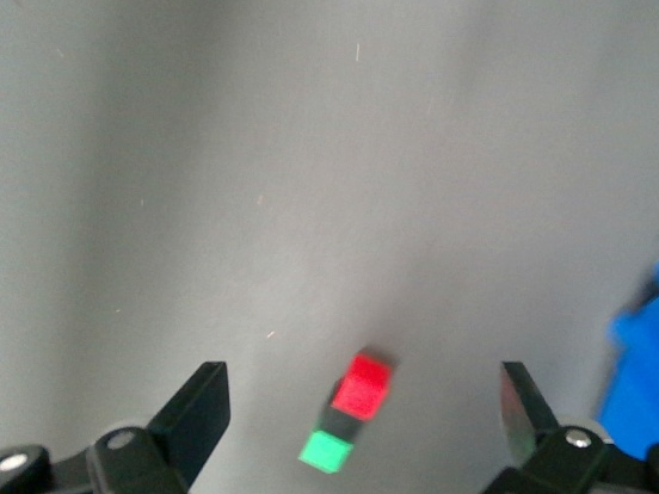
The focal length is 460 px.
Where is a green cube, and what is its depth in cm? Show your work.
Location: (325, 452)
Opposite edges: (307, 443), (345, 461)
Size in the image = sqrt((345 - 307)^2 + (461 - 443)^2) = 42 px
True size ≈ 3.9 cm
Depth = focal length * true size / size in the image = 460 * 3.9 / 42 = 42.7 cm
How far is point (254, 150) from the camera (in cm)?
38.7
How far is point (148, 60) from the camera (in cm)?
37.5
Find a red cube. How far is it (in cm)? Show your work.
Location: (362, 393)
Opposite edges: (350, 414), (377, 362)
Size in the image = sqrt((377 - 350)^2 + (414 - 362)^2) = 59 px
True size ≈ 5.0 cm
Depth = focal length * true size / size in the image = 460 * 5.0 / 59 = 39.0 cm
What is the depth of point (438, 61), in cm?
35.9
